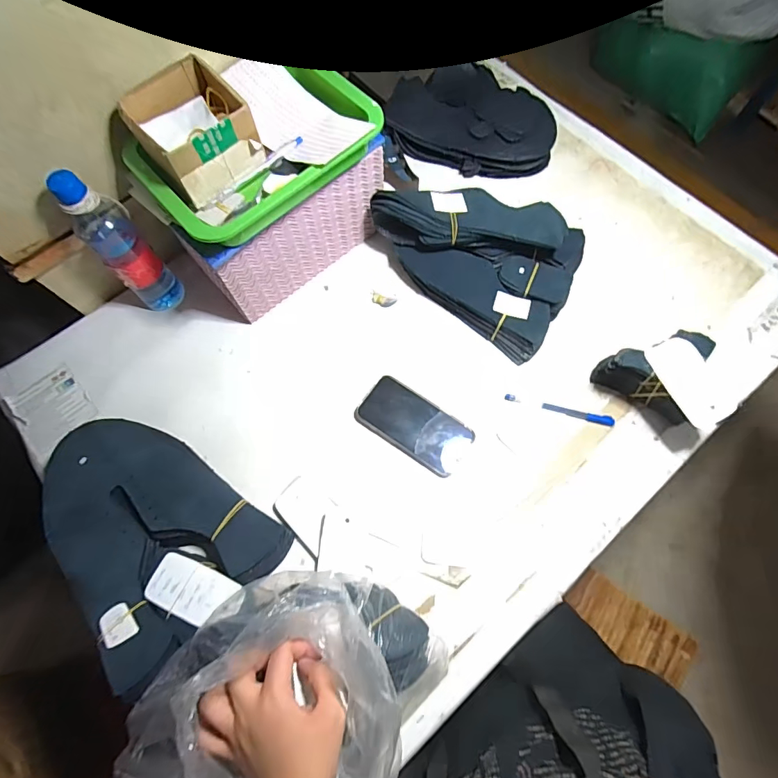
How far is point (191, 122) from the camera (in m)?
0.439
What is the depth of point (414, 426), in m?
0.567
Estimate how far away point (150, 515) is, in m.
0.493
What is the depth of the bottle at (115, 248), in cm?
54.4
